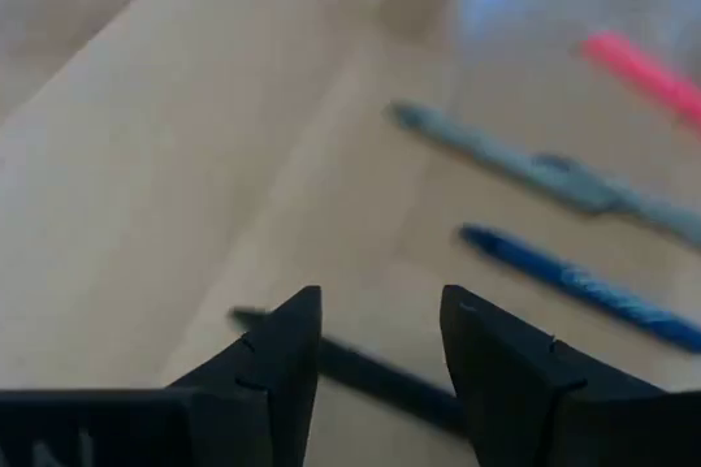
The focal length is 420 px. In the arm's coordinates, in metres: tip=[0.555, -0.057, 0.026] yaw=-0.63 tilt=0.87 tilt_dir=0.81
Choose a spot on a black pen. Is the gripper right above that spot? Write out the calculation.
Black pen: at (370, 373)
Going straight down, the gripper lands at: (364, 335)
Offset right in the picture: about 0.001 m
Offset up in the picture: about -0.012 m
Picture right, in the arm's axes = (cos(yaw), sin(yaw)) = (cos(-0.63), sin(-0.63)) = (0.808, -0.589)
Picture up, in the arm's axes = (-sin(yaw), cos(yaw)) = (0.589, 0.808)
Move = offset right * picture right + offset up * picture up = 0.001 * (0.808, -0.589) + (-0.012) * (0.589, 0.808) = (-0.006, -0.010) m
New position = tip + move = (0.555, -0.057) + (-0.006, -0.010) = (0.549, -0.067) m
Distance to move = sqrt((-0.006)^2 + (-0.010)^2) = 0.012 m
Lined up (within 0.02 m)? 0.012 < 0.02, so yes
